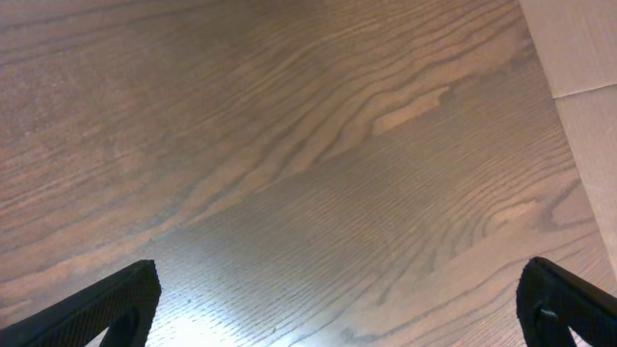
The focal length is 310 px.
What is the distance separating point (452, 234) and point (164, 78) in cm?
36.9

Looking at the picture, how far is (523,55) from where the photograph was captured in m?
0.42

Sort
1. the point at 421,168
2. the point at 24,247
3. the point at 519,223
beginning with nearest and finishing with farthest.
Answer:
the point at 24,247 → the point at 421,168 → the point at 519,223

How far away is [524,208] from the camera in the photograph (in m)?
0.41

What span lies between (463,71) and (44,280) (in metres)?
0.50

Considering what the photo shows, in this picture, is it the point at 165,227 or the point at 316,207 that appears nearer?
the point at 165,227

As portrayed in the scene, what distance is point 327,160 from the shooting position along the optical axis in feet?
1.13

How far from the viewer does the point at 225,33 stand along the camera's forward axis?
0.32 meters

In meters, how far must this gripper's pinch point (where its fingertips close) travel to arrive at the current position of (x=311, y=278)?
0.26

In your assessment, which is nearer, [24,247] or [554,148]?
[24,247]

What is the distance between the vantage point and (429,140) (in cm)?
37.7

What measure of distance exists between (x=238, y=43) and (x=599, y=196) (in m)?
0.52

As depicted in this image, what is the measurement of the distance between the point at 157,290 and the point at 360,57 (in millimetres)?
325

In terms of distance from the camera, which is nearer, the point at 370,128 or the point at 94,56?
the point at 94,56

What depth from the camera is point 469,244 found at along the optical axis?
15.39 inches

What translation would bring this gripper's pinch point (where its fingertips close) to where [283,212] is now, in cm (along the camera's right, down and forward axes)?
(-2.3, 0.8, 23.6)

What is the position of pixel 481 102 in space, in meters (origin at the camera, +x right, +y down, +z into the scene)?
(0.225, -0.089, 0.398)

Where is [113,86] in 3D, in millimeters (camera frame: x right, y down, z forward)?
(-179, -80, 289)

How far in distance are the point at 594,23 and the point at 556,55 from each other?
50mm

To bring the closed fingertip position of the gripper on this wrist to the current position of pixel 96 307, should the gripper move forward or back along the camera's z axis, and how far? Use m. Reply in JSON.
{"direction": "back", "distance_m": 0.025}

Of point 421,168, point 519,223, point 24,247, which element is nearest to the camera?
point 24,247

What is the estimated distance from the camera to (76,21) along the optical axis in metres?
0.28

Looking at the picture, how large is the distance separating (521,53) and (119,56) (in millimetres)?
483

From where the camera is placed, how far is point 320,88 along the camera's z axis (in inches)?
13.46

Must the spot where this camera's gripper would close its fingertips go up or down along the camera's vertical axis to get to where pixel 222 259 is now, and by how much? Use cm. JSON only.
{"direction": "down", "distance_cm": 5.3}

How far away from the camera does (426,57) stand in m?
0.38

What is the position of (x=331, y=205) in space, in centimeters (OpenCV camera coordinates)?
(2.8, 3.7, 34.4)
